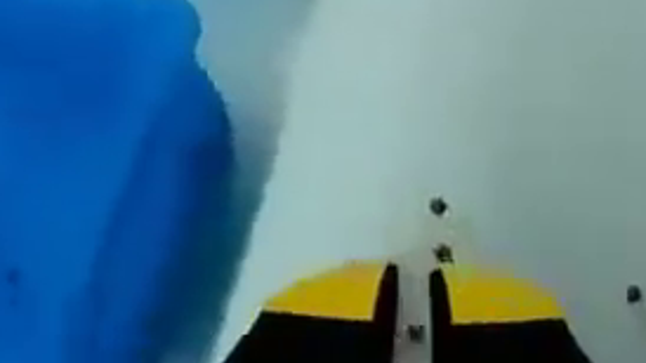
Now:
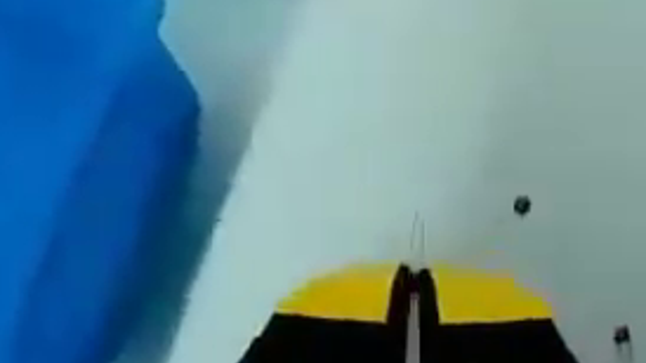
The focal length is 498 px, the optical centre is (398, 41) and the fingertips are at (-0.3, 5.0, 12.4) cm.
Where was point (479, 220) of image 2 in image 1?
[492, 205]
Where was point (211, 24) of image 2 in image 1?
[230, 45]
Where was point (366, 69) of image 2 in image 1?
[377, 75]
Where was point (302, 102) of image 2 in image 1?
[323, 110]
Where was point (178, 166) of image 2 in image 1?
[213, 178]
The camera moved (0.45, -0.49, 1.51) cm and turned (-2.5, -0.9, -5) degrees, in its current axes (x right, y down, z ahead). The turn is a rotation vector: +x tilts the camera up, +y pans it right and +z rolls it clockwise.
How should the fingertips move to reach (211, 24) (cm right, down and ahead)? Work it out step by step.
Match in image 1: (230, 45)
Lens distortion: too large to triangulate
Estimated depth ~ 15.8 cm
Right of the camera ~ -6.3 cm
Down from the camera ~ -0.6 cm
From the fingertips = (right, down, depth) - fingertips = (-6.3, -0.6, 15.8) - (-0.3, 5.0, 12.4) = (-6.0, -5.6, 3.4) cm
Between the fingers? no
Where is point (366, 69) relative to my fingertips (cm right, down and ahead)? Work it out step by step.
Match in image 1: (377, 75)
Lens distortion: small
Without the rotation = (377, 75) rotated by (2.5, 0.9, 5) degrees = (383, 52)
Disparity in x = 383 - 366 = 17 px
Pixels from centre = 383 - 398 = -15 px
Depth = (focal length * move right - pixels from centre * move ahead) / disparity = (498 * 0.45 - (-15) * 1.51) / 17 = (224.1 - (-22.65)) / 17 = 246.75 / 17 = 14.5 cm
Right of the camera = (x - centre x) * depth / focal length = (366 - 398) * 14.5 / 498 = -0.9 cm
Down from the camera = (y - centre y) * depth / focal length = (69 - 41) * 14.5 / 498 = 0.8 cm
From the fingertips = (right, down, depth) - fingertips = (-0.9, 0.8, 14.5) - (-0.3, 5.0, 12.4) = (-0.6, -4.2, 2.1) cm
Between the fingers? no
